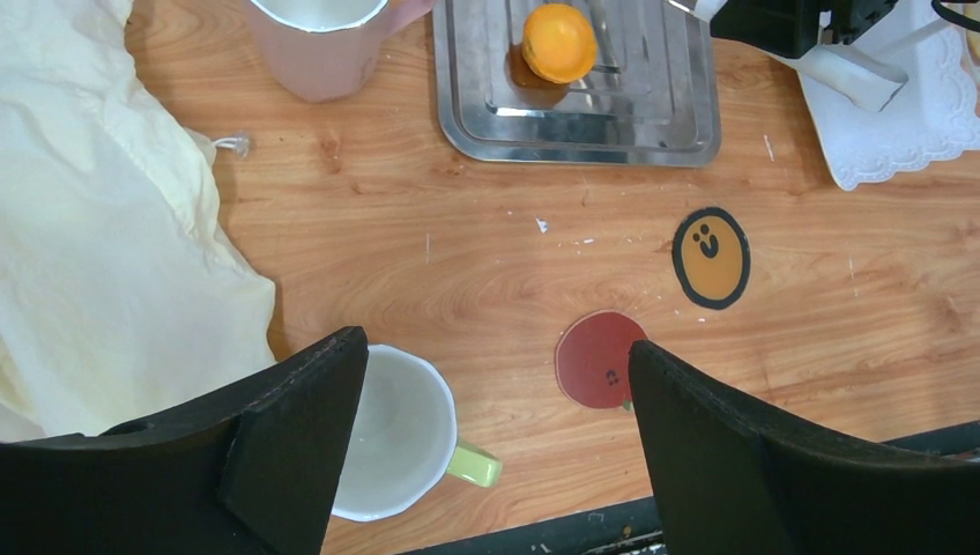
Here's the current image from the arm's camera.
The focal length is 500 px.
Suppose this picture is shown in a mirrored, selfie-style preview. Does the pink mug appear on the left or right side of the green handle? Answer: Right
From the camera's view, which side of the green handle should you push, left or right, to slide it toward the pink mug? Answer: Right
